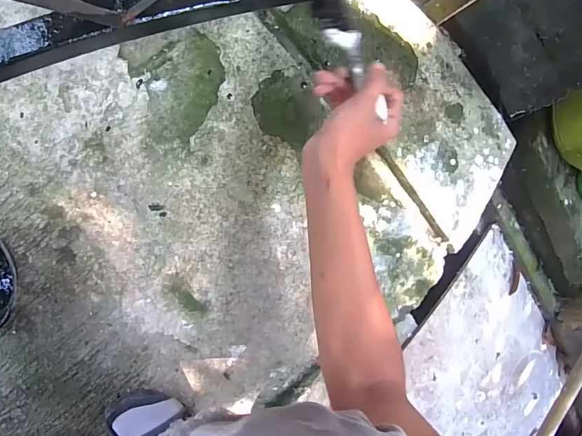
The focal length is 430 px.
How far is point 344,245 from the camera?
405 mm

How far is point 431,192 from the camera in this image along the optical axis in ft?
1.93

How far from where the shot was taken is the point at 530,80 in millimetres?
582

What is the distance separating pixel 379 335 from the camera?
404 millimetres

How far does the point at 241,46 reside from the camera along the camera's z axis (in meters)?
0.51

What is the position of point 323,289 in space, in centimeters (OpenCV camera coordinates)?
(3.2, 7.0, 41.2)

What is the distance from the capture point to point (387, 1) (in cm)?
55.7

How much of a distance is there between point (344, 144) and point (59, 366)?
460mm

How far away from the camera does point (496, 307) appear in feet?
2.68

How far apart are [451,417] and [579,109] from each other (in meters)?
0.63

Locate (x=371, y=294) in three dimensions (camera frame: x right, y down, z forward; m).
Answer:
(0.078, 0.075, 0.411)

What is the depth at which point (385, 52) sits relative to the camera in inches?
22.13

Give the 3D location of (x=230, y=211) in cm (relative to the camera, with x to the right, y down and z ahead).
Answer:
(-7.5, -0.8, 53.1)

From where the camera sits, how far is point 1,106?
46.0 centimetres
